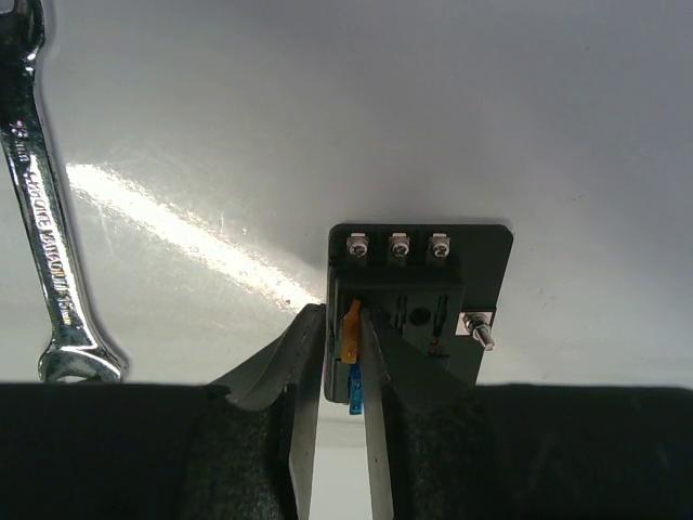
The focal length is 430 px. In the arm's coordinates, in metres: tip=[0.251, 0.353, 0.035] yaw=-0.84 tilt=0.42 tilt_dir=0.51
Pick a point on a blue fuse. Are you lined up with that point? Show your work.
Blue fuse: pixel (354, 373)
Going straight down, the gripper lands at: (333, 310)
Error right in the image ≈ 0.008 m
Error up in the image ≈ -0.029 m
Image right, in the arm's axes = (cos(yaw), sin(yaw)) = (cos(-0.84), sin(-0.84)) = (0.667, -0.745)
Image up, in the arm's axes = (-sin(yaw), cos(yaw)) = (0.745, 0.667)
Move = error right · image right + error up · image up = 0.008 · (0.667, -0.745) + (-0.029) · (0.745, 0.667) = (-0.016, -0.025) m
Target = tip + move = (0.251, 0.353) + (-0.016, -0.025) = (0.235, 0.328) m
Length of the move = √((-0.016)² + (-0.025)²) = 0.030 m
Lined up (within 0.02 m)? 0.030 ≥ 0.02, so no
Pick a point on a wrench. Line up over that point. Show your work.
Wrench: pixel (78, 354)
Going straight down, the gripper lands at: (333, 310)
Error right in the image ≈ -0.100 m
Error up in the image ≈ -0.023 m
Image right, in the arm's axes = (cos(yaw), sin(yaw)) = (cos(-0.84), sin(-0.84)) = (0.667, -0.745)
Image up, in the arm's axes = (-sin(yaw), cos(yaw)) = (0.745, 0.667)
Move = error right · image right + error up · image up = -0.100 · (0.667, -0.745) + (-0.023) · (0.745, 0.667) = (-0.084, 0.059) m
Target = tip + move = (0.251, 0.353) + (-0.084, 0.059) = (0.167, 0.412) m
Length of the move = √((-0.084)² + 0.059²) = 0.103 m
Lined up before the move (within 0.02 m)? 0.103 ≥ 0.02, so no
